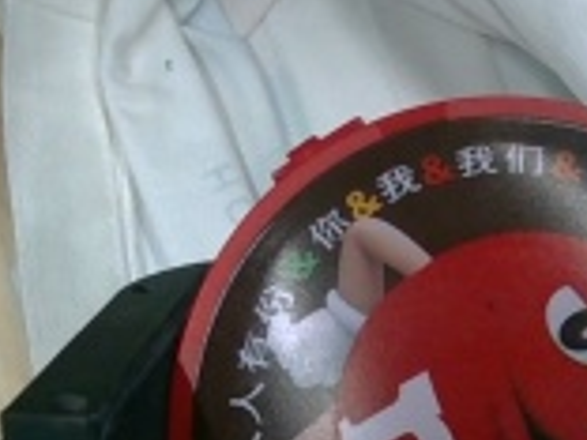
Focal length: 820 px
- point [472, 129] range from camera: 7.5 cm.
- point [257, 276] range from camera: 7.6 cm.
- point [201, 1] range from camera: 27.5 cm.
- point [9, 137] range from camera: 24.3 cm.
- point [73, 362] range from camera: 7.3 cm.
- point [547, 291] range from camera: 7.2 cm.
